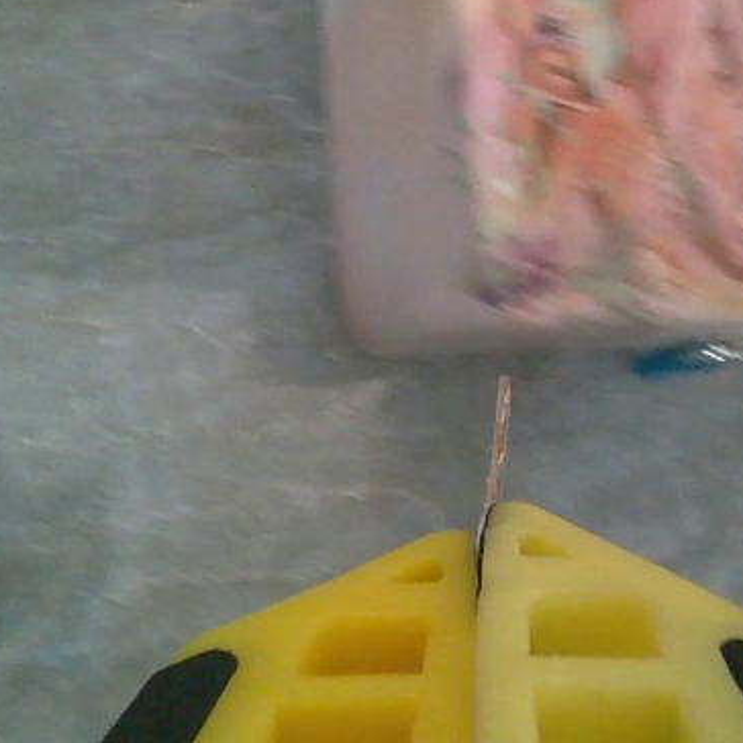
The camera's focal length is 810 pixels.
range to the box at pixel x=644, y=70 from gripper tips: 17 centimetres
